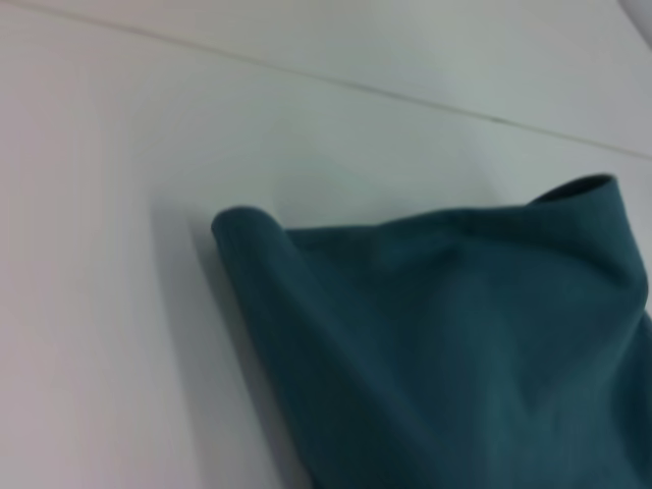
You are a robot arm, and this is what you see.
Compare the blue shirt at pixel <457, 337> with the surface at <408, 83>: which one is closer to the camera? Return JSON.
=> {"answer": "blue shirt at pixel <457, 337>"}
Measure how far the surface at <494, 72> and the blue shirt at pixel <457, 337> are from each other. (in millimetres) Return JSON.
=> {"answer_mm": 337}
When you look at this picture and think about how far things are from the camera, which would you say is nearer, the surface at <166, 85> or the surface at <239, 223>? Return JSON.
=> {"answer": "surface at <239, 223>"}
